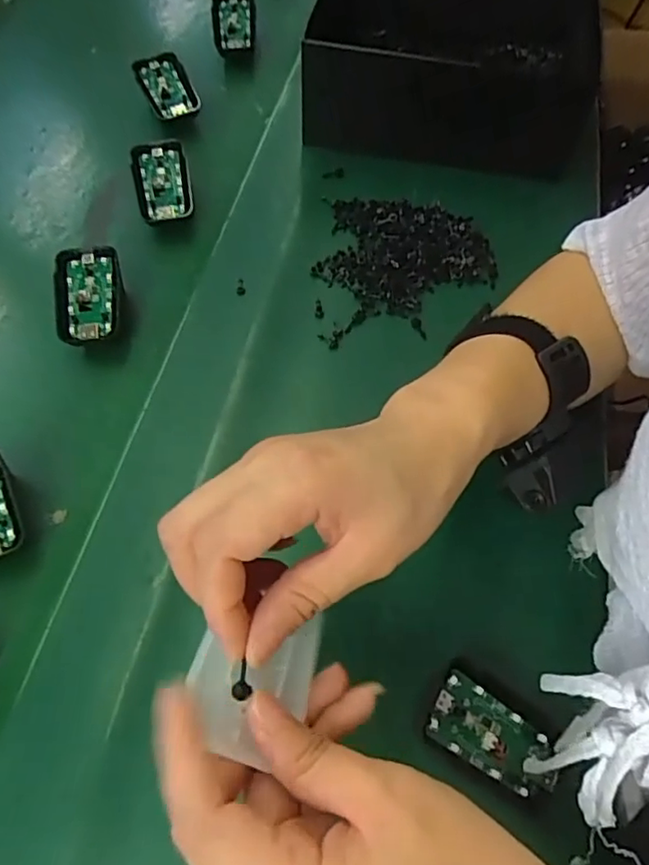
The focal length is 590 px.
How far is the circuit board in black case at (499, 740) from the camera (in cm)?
27.6
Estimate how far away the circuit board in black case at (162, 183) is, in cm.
48.2
